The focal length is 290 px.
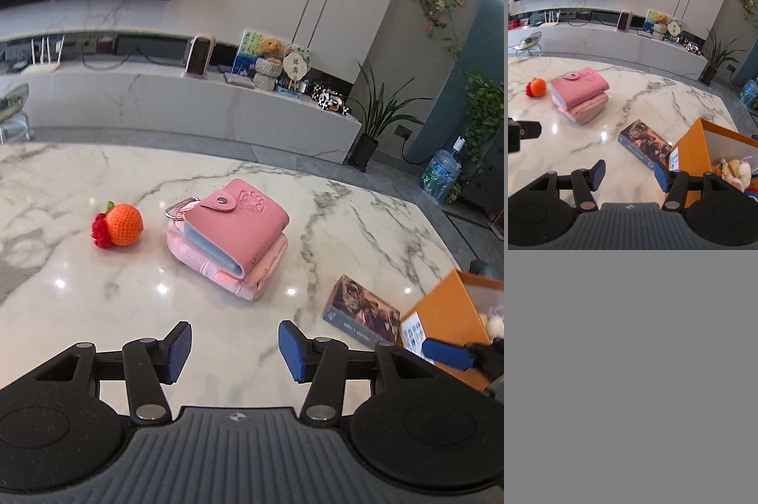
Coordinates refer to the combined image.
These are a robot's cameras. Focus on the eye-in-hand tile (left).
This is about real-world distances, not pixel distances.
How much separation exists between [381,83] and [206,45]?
1.222 metres

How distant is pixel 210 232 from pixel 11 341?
0.677 feet

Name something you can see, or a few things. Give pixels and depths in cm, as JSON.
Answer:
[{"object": "orange container box", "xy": [444, 314], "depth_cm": 24.3}, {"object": "light pink pouch", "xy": [235, 271], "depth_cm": 25.0}, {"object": "pink snap card holder", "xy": [235, 227], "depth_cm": 26.5}, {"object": "dark illustrated card box", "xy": [361, 314], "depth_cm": 29.2}, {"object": "crocheted orange fruit", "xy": [121, 225], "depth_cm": 26.4}]

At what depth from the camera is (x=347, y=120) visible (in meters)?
1.507

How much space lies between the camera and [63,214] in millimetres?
288

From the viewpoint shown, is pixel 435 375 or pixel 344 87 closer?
pixel 435 375

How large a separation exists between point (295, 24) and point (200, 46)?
613mm

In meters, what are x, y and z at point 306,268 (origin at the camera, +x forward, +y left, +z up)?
(0.351, -0.066, -0.019)

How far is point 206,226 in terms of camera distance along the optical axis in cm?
25.1

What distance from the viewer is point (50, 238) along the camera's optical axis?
260 millimetres

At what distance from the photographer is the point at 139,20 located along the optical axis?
3.472 ft

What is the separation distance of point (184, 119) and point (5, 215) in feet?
4.062

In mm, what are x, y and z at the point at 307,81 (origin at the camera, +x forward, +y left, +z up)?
(1519, -348, 1028)

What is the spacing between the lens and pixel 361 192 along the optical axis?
562mm

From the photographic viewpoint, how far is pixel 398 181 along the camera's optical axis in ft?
6.413

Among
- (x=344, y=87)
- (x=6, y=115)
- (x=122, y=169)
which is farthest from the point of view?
(x=344, y=87)

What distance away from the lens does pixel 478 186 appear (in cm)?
204.3

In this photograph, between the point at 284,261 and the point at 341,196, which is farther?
the point at 341,196
